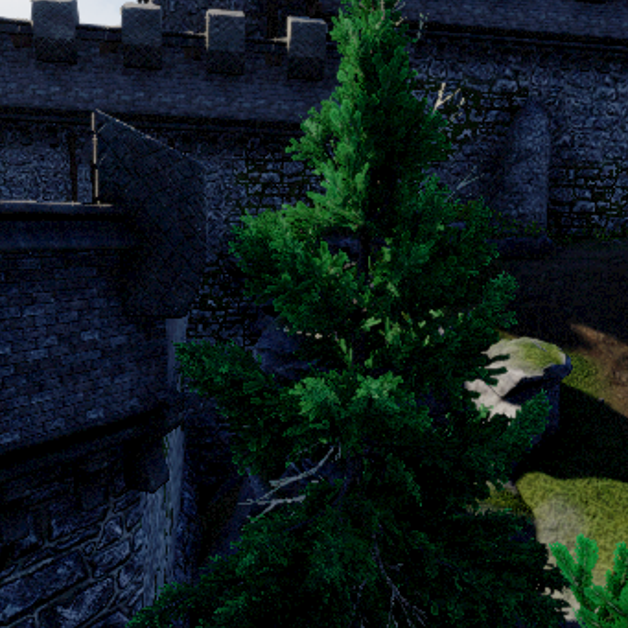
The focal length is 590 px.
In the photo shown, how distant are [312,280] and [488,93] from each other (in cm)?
2527

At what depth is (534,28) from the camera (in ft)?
92.0

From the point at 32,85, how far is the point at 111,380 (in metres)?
19.3

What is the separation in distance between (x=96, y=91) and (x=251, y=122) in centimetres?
577

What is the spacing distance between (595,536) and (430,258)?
29.8 feet

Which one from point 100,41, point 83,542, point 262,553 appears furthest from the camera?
point 100,41

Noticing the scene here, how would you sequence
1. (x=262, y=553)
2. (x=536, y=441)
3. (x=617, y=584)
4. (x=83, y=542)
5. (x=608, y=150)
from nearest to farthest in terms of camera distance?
(x=617, y=584)
(x=262, y=553)
(x=83, y=542)
(x=536, y=441)
(x=608, y=150)

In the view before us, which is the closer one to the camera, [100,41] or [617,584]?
[617,584]

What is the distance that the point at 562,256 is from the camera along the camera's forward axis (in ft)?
78.3

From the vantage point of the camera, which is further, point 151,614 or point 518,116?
point 518,116

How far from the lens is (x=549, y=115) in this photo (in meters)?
29.3

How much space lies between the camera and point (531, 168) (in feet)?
92.5

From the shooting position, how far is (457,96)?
93.3ft

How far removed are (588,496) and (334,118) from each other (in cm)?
1082

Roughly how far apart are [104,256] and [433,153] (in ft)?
13.4

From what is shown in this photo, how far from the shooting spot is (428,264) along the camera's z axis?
6.97 meters

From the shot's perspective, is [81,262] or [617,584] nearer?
[617,584]

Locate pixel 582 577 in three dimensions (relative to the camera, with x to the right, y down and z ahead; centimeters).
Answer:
(119, 118, 253)

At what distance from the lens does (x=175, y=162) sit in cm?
702

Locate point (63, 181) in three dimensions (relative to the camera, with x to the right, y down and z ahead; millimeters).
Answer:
(-9793, -4981, 23436)

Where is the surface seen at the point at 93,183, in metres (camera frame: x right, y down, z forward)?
(-8.98, -5.09, 24.37)

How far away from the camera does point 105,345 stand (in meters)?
7.01

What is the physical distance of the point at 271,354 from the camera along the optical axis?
16.3 meters
